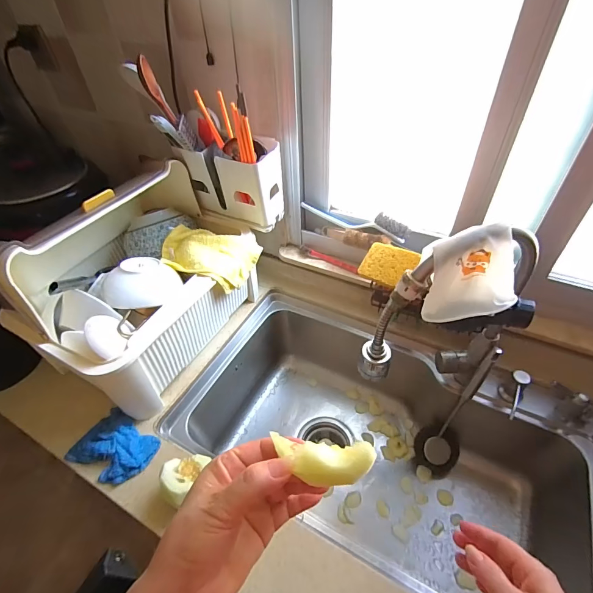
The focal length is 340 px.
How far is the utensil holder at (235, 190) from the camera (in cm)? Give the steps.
Opposite edges: (172, 149), (280, 149)
True size ~ 22.9 cm
Size in the image = 280 - 172 = 108 px
Depth = focal length * true size / size in the image = 340 * 22.9 / 108 = 72.1 cm
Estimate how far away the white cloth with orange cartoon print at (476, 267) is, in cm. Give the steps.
Opposite edges: (470, 227), (470, 318)
True size ~ 11.5 cm
Size in the image = 318 - 227 = 91 px
Depth = focal length * true size / size in the image = 340 * 11.5 / 91 = 43.0 cm
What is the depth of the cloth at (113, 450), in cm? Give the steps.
Opposite edges: (87, 431), (141, 471)
True size ~ 11.7 cm
Size in the image = sqrt((141 - 87)**2 + (471 - 431)**2) = 67 px
Depth = focal length * true size / size in the image = 340 * 11.7 / 67 = 59.4 cm
